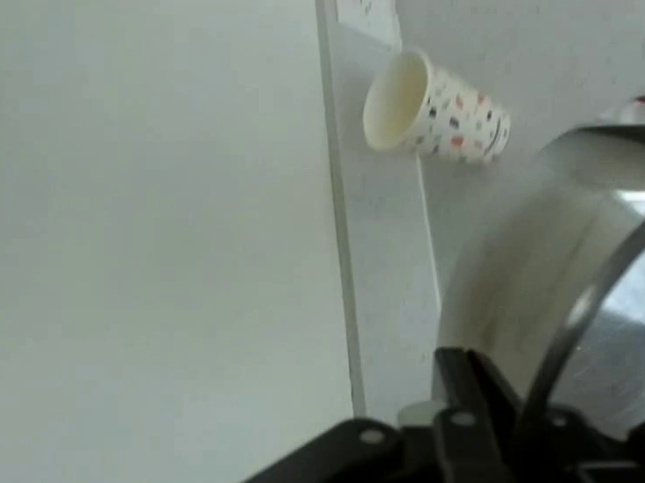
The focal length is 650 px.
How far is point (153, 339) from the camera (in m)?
0.495
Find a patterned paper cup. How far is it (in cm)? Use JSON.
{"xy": [432, 115], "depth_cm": 53.9}
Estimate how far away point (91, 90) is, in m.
0.530
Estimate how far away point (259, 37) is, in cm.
65.8
